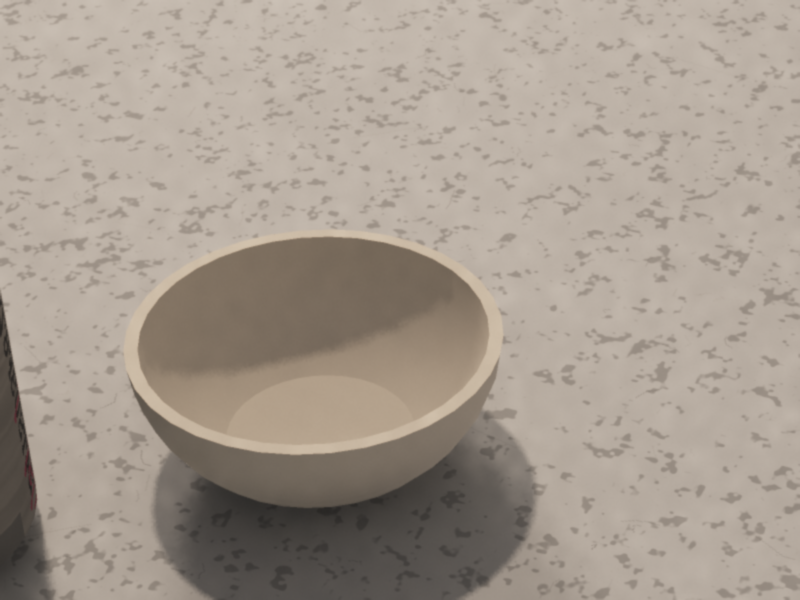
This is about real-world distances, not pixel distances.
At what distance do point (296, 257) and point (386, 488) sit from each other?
73mm

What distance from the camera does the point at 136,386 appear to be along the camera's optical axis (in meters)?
0.416

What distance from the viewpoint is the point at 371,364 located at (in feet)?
1.515

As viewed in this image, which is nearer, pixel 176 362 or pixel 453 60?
pixel 176 362

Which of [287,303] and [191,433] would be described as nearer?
[191,433]

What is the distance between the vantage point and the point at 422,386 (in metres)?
0.453

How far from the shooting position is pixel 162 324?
444 mm

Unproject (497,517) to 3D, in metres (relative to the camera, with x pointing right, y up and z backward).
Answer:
(0.021, -0.047, -0.426)

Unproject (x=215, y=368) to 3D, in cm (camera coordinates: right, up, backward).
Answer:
(-4.2, -1.6, -45.5)

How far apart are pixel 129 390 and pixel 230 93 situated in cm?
14.3

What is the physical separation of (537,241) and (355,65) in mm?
110

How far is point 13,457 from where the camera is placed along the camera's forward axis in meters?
0.406

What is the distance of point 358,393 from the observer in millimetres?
457

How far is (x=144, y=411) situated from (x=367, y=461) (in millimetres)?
51

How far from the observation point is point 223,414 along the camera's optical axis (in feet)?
1.476

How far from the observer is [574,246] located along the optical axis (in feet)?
1.676
